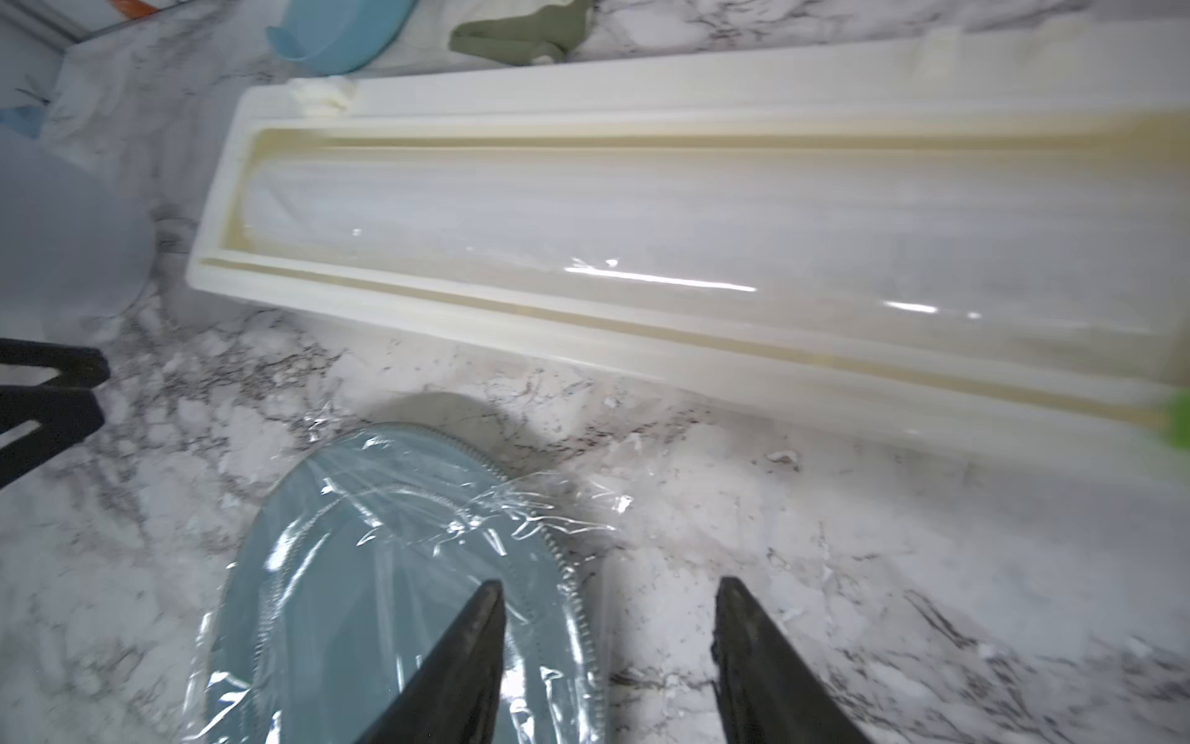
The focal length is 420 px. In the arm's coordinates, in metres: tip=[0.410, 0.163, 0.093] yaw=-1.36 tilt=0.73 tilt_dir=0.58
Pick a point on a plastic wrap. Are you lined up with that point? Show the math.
Plastic wrap: at (398, 518)
Spot straight below the gripper: (663, 542)
Error right in the picture ≈ -0.135 m
Error up in the picture ≈ 0.002 m
Picture right, in the arm's axes = (cos(yaw), sin(yaw)) = (cos(-1.36), sin(-1.36)) = (0.209, -0.978)
Picture up, in the arm's axes = (-sin(yaw), cos(yaw)) = (0.978, 0.209)
Move = error right · picture right + error up · picture up = -0.135 · (0.209, -0.978) + 0.002 · (0.978, 0.209) = (-0.026, 0.132) m
New position = tip + move = (0.410, 0.163) + (-0.026, 0.132) = (0.384, 0.295) m
Length of the move = √((-0.026)² + 0.132²) = 0.135 m
Lined up (within 0.02 m)? 0.135 ≥ 0.02, so no
